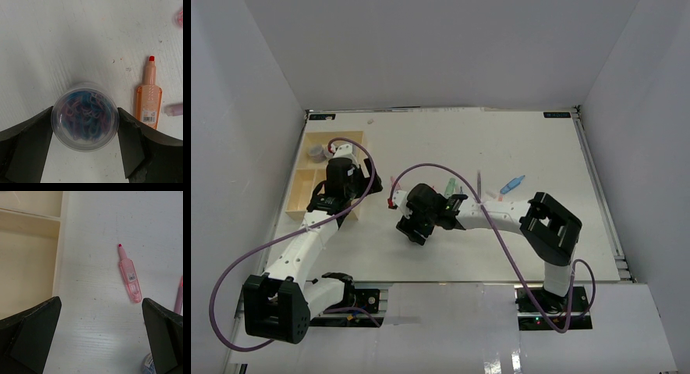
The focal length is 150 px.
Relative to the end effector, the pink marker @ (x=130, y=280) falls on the right.
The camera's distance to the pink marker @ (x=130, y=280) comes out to 28 cm.
